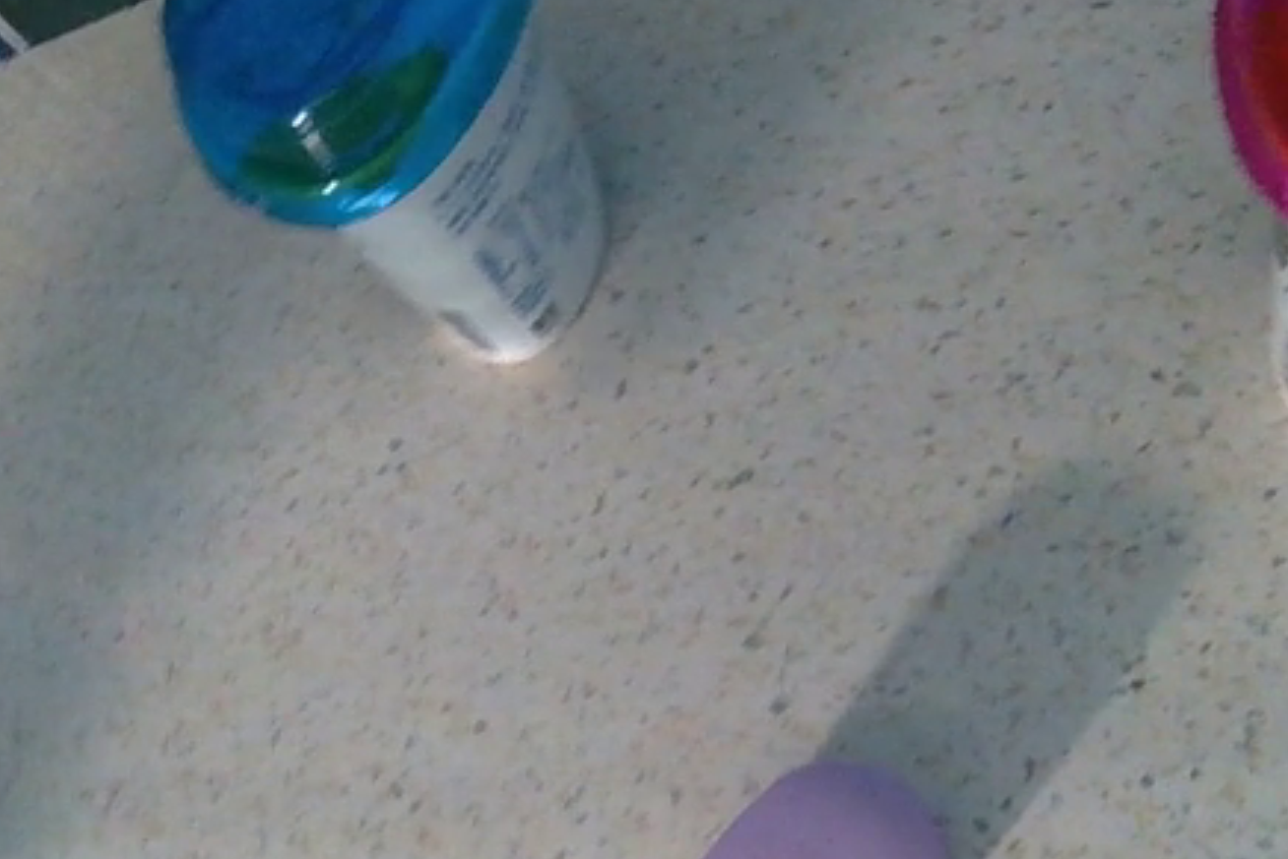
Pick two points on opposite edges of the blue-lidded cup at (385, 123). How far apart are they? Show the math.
Actual size ≈ 9.1 cm
Opposite edges: (204, 167), (563, 81)
Size in pixels = √((563 − 204)² + (167 − 81)²) = 369 px
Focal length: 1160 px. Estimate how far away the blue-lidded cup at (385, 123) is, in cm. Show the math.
Distance from the camera = focal length × actual size / size in pixels = 1160 × 9.1 / 369 = 28.6 cm
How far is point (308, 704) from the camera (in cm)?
32.7
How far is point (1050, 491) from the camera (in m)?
0.260
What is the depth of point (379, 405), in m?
0.358
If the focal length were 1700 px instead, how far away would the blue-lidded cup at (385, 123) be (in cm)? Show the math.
Distance from the camera = focal length × actual size / size in pixels = 1700 × 9.1 / 369 = 41.9 cm
